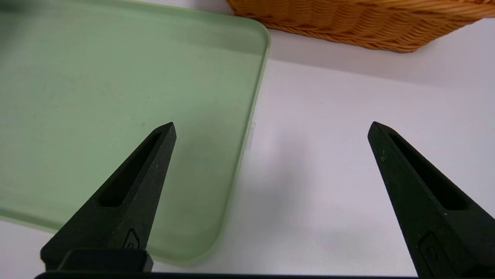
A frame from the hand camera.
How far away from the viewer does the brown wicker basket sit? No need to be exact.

around 240mm

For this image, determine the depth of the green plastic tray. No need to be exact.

around 277mm

